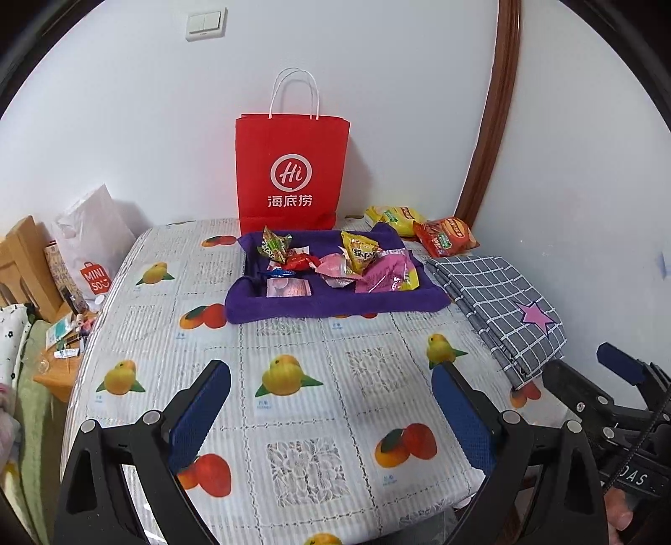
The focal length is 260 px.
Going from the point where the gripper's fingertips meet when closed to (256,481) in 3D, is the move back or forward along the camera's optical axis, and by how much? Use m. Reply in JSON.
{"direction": "forward", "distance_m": 0.081}

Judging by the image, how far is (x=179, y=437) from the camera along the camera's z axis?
0.200 feet

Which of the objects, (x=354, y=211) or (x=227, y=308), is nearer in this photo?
(x=227, y=308)

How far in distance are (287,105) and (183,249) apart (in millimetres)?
404

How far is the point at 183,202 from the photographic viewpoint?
567 millimetres

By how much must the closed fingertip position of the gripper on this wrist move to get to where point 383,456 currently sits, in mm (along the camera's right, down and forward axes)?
(61, 156, 118)

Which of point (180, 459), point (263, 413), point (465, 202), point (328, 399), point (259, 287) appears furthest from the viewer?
point (465, 202)

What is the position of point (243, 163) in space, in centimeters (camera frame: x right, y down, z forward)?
(-17.1, -25.1, 44.3)

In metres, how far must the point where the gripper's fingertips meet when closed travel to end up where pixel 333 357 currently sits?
0.23

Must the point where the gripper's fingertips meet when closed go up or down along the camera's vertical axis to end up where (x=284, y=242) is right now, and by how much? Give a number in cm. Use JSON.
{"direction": "up", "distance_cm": 12.3}

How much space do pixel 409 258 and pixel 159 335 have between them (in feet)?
1.52

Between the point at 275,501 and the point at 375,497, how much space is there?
10.7cm

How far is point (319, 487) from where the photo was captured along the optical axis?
0.21 metres

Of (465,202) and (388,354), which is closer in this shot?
(388,354)

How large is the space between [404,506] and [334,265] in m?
0.37

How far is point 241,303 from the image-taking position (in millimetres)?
366

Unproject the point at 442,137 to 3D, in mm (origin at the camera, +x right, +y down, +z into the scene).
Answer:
(325, -446, 601)

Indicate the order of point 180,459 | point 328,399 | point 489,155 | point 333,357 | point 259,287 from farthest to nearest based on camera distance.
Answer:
point 489,155, point 259,287, point 333,357, point 328,399, point 180,459

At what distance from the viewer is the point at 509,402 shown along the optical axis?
0.31 metres

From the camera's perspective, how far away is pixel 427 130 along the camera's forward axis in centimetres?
58.0

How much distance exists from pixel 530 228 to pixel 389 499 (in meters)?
0.72

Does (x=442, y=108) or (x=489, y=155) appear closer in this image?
(x=442, y=108)

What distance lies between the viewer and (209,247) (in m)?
0.52

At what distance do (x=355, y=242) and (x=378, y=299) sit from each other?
10.2 cm

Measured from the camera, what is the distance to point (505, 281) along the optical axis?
523 mm

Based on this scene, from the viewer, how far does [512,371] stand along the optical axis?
1.107 feet

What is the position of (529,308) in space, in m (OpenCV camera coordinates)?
(0.442, 0.039, 0.450)
